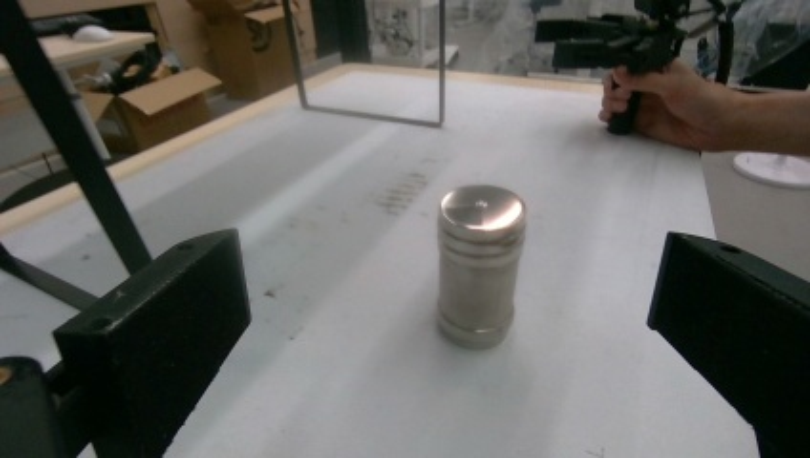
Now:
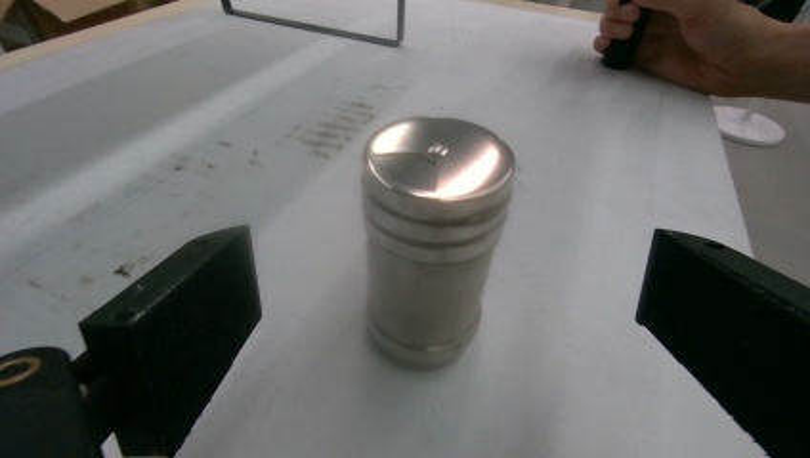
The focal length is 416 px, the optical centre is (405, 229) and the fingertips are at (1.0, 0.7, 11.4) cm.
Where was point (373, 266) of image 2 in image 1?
[443, 275]
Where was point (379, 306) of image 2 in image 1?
[446, 301]
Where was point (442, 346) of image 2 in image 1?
[487, 329]
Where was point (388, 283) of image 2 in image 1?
[453, 284]
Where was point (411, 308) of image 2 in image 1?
[468, 300]
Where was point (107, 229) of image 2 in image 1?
[254, 268]
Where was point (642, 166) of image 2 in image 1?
[638, 210]
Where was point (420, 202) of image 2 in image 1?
[473, 231]
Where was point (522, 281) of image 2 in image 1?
[544, 294]
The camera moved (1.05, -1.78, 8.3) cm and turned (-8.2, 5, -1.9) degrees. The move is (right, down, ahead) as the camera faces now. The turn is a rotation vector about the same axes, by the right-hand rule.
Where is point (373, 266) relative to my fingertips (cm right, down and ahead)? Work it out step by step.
Same point in image 1: (443, 275)
Lens distortion: small
Without the rotation = (443, 275) rotated by (8.2, -5, 1.9) degrees = (406, 216)
Shift in y = 216 - 266 = -50 px
Pixels from centre = 216 - 229 = -13 px
Depth = (focal length × move down - pixels from centre × move ahead) / shift = (416 × (-1.78) - (-13) × 8.3) / (-50) = (-740.48 - (-107.9)) / (-50) = -632.58 / (-50) = 12.7 cm
Right of the camera = (x - centre x) × depth / focal length = (373 - 405) × 12.7 / 416 = -1.0 cm
Down from the camera = (y - centre y) × depth / focal length = (266 - 229) × 12.7 / 416 = 1.1 cm
Offset = (right, down, depth) - fingertips = (-1.0, 1.1, 12.7) - (1.0, 0.7, 11.4) = (-2.0, 0.4, 1.3) cm
Would the fingertips close on that exact spot? maybe
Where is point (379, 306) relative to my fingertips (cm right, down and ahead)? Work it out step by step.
Same point in image 1: (446, 301)
Lens distortion: small
Without the rotation = (446, 301) rotated by (8.2, -5, 1.9) degrees = (408, 241)
Shift in y = 241 - 306 = -65 px
Pixels from centre = 241 - 229 = 12 px
Depth = (focal length × move down - pixels from centre × move ahead) / shift = (416 × (-1.78) - 12 × 8.3) / (-65) = (-740.48 - 99.6) / (-65) = -840.08 / (-65) = 12.9 cm
Right of the camera = (x - centre x) × depth / focal length = (379 - 405) × 12.9 / 416 = -0.8 cm
Down from the camera = (y - centre y) × depth / focal length = (306 - 229) × 12.9 / 416 = 2.4 cm
Offset = (right, down, depth) - fingertips = (-0.8, 2.4, 12.9) - (1.0, 0.7, 11.4) = (-1.8, 1.7, 1.5) cm
Would the fingertips close on that exact spot? no
